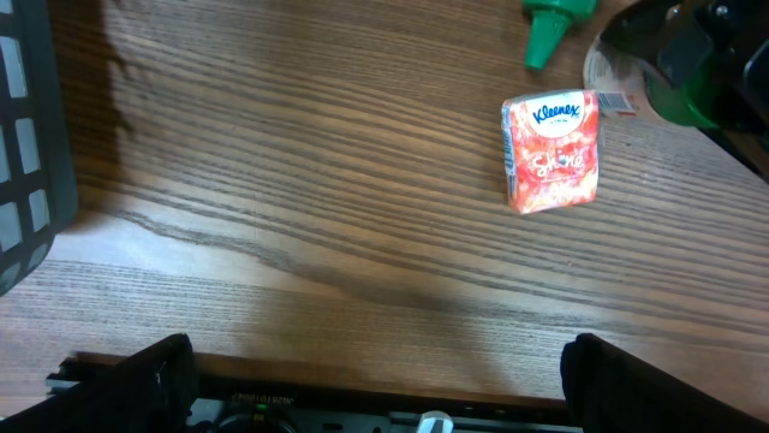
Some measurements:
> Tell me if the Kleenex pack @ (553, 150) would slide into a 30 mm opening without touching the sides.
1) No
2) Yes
1
